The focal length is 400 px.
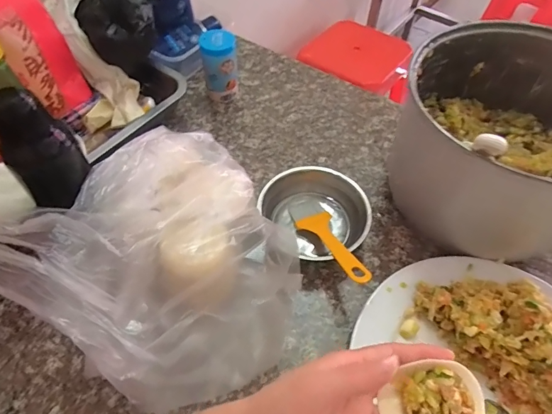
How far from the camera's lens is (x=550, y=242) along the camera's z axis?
39.0 cm

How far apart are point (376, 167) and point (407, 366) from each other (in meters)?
0.29

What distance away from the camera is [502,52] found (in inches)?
17.50

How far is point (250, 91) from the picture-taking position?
1.968ft

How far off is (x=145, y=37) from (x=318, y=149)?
10.42 inches

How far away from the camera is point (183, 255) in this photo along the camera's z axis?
351 millimetres

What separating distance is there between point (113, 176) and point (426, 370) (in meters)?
0.31

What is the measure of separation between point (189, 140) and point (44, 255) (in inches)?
6.51

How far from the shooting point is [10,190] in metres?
0.41

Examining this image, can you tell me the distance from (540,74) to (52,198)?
0.53 m

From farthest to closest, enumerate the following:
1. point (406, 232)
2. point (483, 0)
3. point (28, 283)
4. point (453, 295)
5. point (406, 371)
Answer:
point (483, 0) → point (406, 232) → point (453, 295) → point (28, 283) → point (406, 371)

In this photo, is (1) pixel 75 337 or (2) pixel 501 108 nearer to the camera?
(1) pixel 75 337

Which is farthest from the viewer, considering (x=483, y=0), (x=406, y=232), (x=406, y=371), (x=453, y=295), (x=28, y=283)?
(x=483, y=0)

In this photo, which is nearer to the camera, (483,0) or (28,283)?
(28,283)

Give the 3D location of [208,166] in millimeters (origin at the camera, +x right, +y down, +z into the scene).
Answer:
(-66, -40, 384)

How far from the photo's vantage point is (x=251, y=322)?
14.78 inches

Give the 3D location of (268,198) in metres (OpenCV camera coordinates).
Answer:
(-0.008, -0.010, 0.449)

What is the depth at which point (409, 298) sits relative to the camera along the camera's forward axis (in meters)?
0.39

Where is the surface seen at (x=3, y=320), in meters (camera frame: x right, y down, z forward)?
(-0.271, 0.113, 0.393)

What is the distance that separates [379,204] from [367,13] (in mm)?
1144

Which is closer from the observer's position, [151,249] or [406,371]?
[406,371]

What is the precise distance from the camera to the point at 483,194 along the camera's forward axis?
14.43 inches

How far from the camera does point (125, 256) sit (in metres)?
0.32
